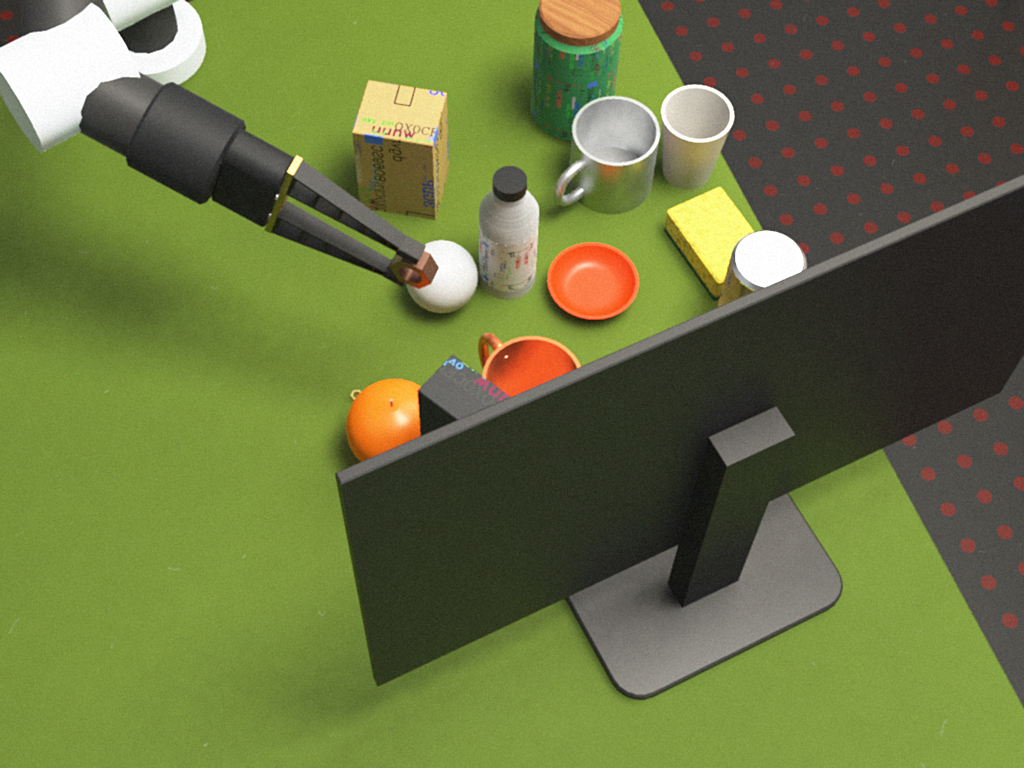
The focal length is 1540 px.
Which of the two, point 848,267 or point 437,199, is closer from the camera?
point 848,267

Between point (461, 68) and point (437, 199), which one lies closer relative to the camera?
point (437, 199)

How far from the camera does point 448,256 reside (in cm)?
139.2

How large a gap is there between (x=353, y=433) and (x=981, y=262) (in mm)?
543

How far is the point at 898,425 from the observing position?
1.250m

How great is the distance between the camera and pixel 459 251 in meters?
1.401

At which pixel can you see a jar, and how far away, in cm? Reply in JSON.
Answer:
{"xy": [573, 59], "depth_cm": 143.0}

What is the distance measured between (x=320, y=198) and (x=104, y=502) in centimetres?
35.0

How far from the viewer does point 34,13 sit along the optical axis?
3.861 ft

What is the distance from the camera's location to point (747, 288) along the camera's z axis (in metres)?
1.321

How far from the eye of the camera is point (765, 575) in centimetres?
130.6

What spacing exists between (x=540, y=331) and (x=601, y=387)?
51.7cm

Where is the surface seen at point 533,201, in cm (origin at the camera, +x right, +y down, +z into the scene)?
(1.9, -16.2, 136.1)

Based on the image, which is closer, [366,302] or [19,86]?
[19,86]

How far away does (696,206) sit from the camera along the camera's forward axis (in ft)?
4.799

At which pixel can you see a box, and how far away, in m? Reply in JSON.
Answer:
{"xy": [401, 149], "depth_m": 1.402}

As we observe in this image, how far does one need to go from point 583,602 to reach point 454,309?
30.3 centimetres

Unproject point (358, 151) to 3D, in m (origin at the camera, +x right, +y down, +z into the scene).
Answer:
(-0.142, -0.215, 1.417)

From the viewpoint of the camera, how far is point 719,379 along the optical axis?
994mm
